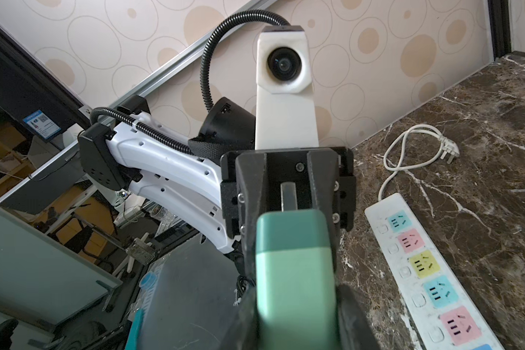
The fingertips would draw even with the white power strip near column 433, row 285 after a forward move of 18.2 cm.
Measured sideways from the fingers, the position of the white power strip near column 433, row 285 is 19.1 cm to the right.
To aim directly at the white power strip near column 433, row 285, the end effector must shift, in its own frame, down.
